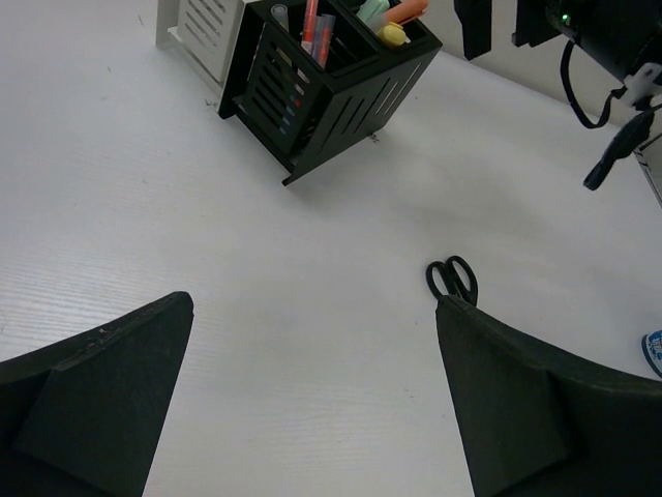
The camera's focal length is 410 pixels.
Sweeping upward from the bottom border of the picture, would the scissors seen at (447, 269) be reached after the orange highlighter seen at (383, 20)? no
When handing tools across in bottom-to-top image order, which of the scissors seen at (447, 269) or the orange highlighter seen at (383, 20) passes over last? the orange highlighter
